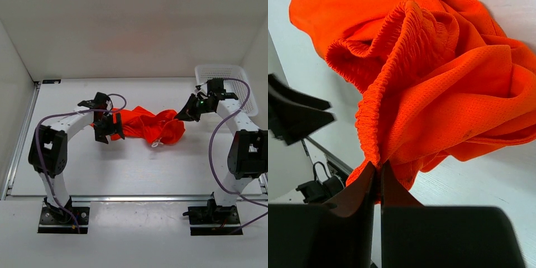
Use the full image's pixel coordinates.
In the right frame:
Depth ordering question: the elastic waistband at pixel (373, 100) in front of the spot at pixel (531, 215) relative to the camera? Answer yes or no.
Yes
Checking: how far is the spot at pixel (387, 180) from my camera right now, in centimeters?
~10 cm
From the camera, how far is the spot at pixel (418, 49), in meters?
~0.14 m
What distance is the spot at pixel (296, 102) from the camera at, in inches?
~16 in
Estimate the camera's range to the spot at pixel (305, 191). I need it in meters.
~0.62 m
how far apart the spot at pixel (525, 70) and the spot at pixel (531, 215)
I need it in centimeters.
~18 cm
